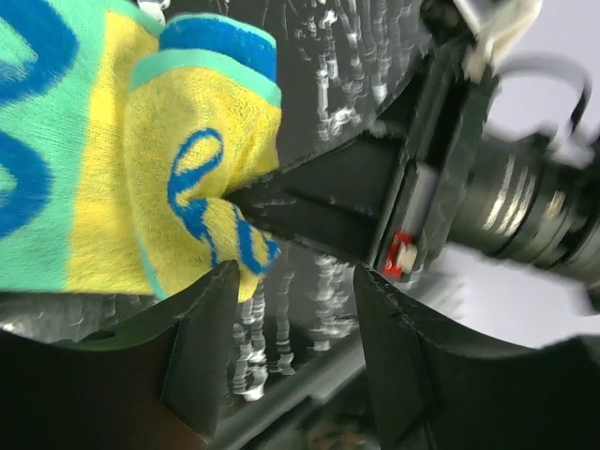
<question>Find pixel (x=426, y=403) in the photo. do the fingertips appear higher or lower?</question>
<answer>Higher.</answer>
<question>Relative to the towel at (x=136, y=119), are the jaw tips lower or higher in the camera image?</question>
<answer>Lower.</answer>
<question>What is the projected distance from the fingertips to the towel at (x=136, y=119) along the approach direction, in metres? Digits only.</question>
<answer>0.061</answer>
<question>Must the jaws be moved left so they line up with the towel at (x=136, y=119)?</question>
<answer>Yes.</answer>
